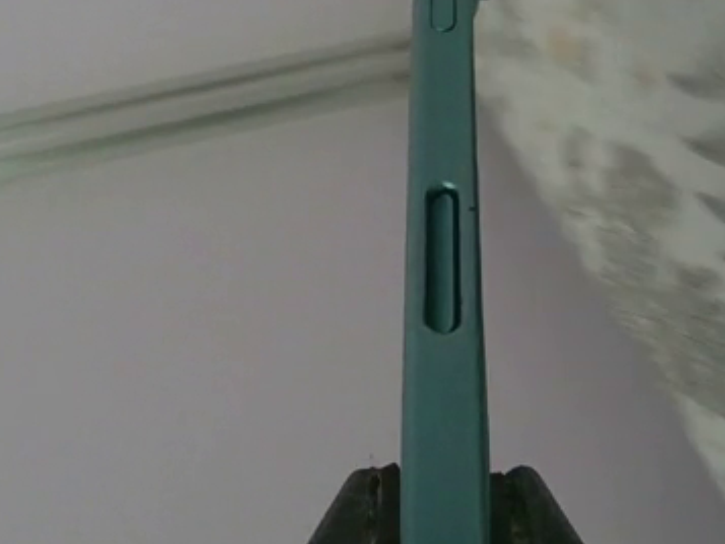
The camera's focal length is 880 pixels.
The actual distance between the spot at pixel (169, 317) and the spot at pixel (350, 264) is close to 93 mm.
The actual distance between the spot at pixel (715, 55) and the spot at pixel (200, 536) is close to 270 mm.
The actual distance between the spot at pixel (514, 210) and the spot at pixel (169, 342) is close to 186 mm.
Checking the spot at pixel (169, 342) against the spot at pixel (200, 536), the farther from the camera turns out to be the spot at pixel (169, 342).
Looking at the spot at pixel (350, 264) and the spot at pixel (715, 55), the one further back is the spot at pixel (350, 264).
